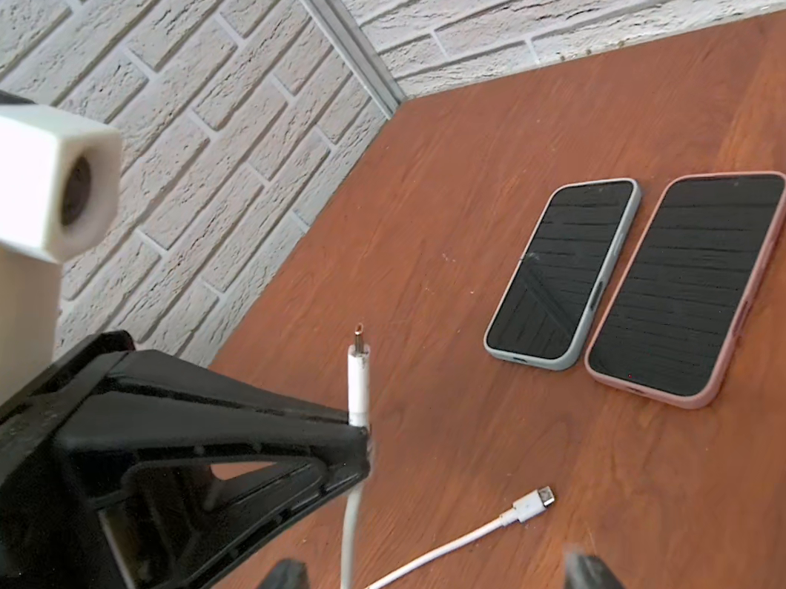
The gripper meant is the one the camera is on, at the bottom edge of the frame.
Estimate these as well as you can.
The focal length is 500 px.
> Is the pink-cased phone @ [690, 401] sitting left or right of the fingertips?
From what I can see, right.
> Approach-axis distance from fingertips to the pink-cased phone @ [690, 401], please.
Roughly 14.9 cm ahead of the tips.
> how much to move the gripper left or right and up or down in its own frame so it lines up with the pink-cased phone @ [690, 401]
It's 12.8 cm to the right and 7.1 cm down in the gripper's frame.
